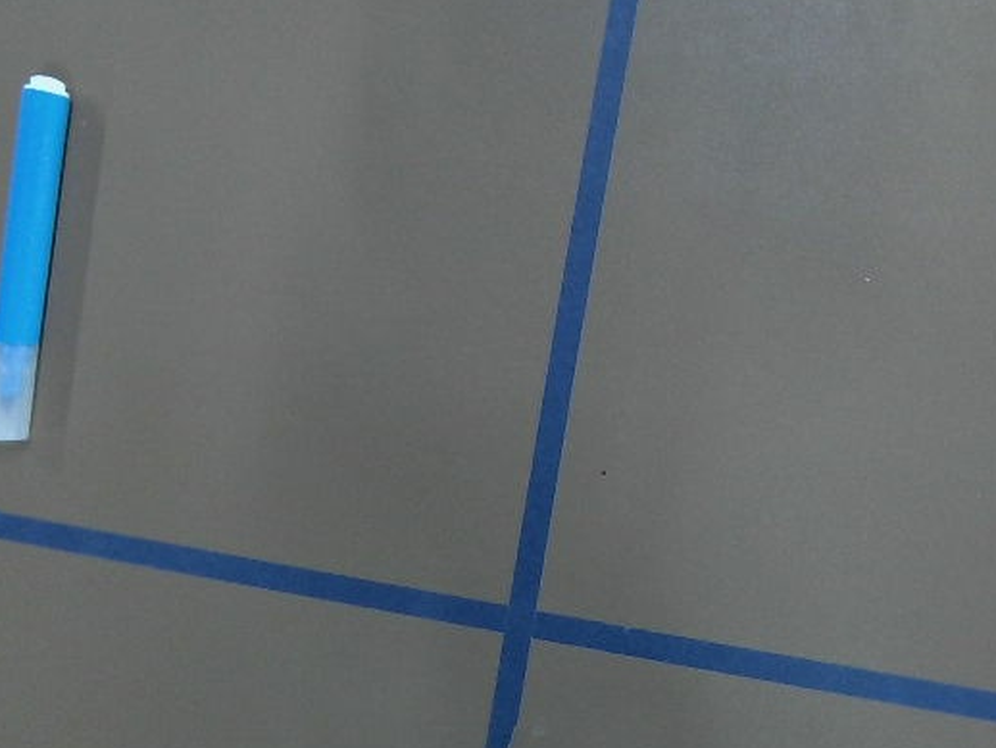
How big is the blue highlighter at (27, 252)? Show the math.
Actual size ~ 13.4 cm
Opposite edges: (4, 441), (49, 77)
Apparent size = sqrt((49 - 4)**2 + (441 - 77)**2) = 367 px
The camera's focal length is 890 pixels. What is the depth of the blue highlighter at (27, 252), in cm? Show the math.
Depth = focal length * actual size / apparent size = 890 * 13.4 / 367 = 32.5 cm
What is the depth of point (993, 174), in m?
0.308
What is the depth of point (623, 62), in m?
0.317
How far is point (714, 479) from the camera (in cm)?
31.3
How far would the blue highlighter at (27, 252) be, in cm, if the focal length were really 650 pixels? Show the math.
Depth = focal length * actual size / apparent size = 650 * 13.4 / 367 = 23.7 cm
